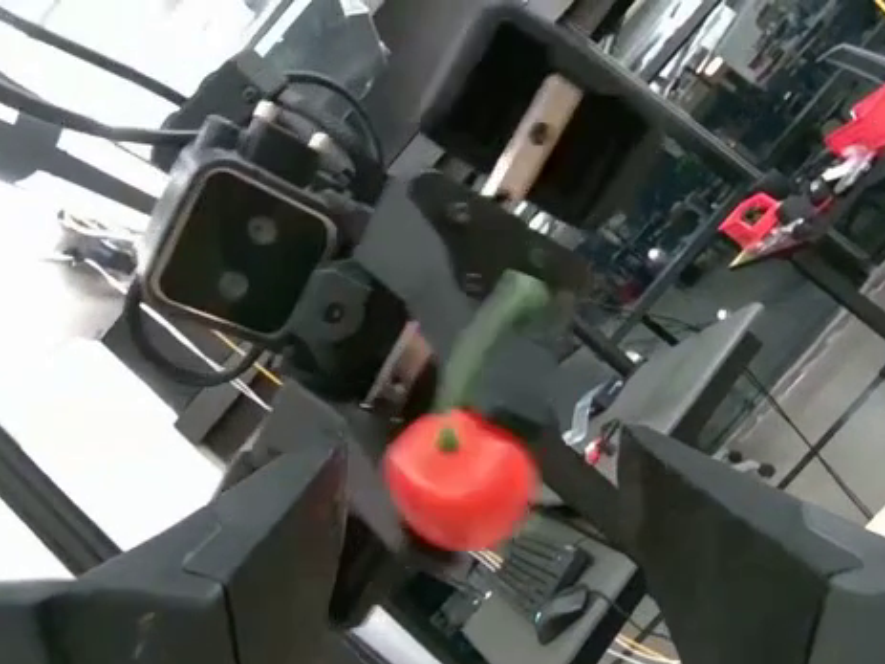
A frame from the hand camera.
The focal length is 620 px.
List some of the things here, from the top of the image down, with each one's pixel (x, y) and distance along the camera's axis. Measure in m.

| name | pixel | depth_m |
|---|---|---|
| red plastic bin | [748, 224] | 2.438 |
| black computer mouse | [568, 605] | 0.958 |

